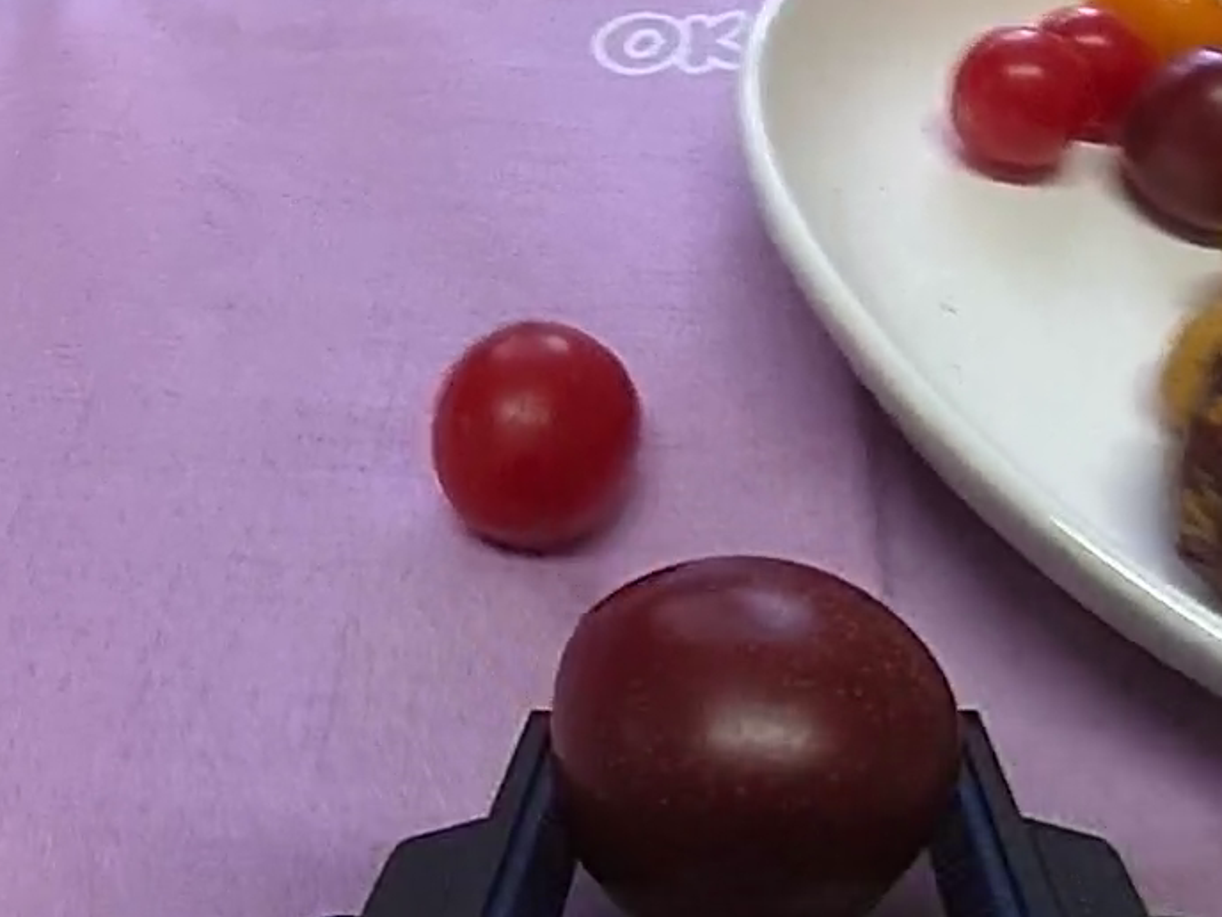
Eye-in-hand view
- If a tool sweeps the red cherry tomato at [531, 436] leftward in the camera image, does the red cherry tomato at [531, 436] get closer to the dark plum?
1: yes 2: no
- 2: no
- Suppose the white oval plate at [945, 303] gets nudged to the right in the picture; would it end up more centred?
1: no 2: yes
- 1: no
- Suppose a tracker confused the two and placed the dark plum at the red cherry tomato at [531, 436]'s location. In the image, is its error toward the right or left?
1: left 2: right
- 1: left
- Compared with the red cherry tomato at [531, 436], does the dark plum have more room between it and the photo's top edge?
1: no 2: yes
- 2: yes
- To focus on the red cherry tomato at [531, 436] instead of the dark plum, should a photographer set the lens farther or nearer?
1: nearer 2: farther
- 2: farther
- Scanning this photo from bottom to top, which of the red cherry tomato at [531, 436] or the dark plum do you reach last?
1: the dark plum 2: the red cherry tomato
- 2: the red cherry tomato
